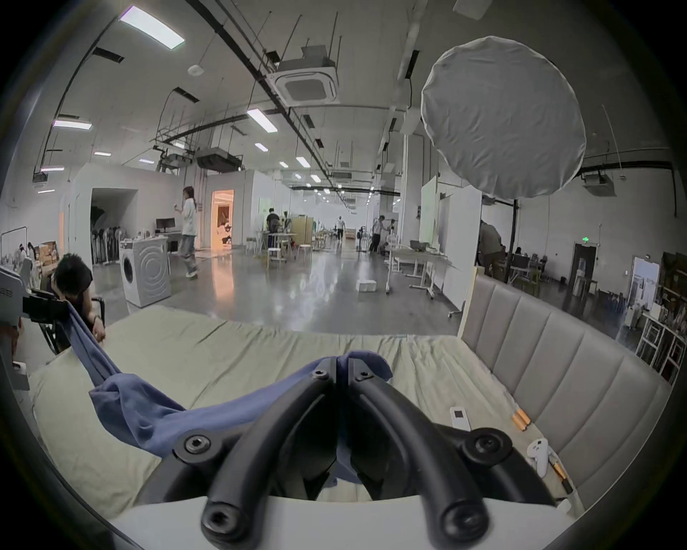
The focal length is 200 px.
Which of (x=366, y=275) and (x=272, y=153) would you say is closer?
(x=366, y=275)

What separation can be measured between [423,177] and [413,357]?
5.764 m

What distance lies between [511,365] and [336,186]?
7469 millimetres

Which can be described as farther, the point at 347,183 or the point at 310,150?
the point at 347,183

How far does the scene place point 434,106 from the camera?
0.690 m

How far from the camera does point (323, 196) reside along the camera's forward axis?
6.827 meters

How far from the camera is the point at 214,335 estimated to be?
2.679ft

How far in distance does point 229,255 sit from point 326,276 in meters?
3.413

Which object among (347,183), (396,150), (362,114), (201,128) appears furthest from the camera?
(347,183)

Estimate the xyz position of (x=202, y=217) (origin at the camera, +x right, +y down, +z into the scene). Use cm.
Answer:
(-532.7, -217.8, 628.6)

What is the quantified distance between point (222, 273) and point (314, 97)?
3781mm

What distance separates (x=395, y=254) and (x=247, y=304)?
7.718 ft

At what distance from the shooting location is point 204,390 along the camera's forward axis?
1.616 feet

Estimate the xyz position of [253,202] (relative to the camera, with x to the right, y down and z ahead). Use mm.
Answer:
(-3121, -2527, 6303)

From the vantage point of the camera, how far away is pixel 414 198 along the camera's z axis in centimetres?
529.5

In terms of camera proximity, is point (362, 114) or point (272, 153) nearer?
point (362, 114)

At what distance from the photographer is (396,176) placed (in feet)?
21.530

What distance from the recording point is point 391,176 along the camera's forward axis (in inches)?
259.44

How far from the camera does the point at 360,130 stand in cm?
579.4

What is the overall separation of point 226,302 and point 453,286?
325.1 cm

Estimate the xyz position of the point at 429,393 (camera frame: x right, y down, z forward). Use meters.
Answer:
(0.296, 0.407, 0.584)

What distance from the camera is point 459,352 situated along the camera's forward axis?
2.662 ft

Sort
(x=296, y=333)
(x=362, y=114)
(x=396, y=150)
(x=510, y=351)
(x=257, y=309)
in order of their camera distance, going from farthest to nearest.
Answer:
(x=396, y=150), (x=362, y=114), (x=257, y=309), (x=296, y=333), (x=510, y=351)
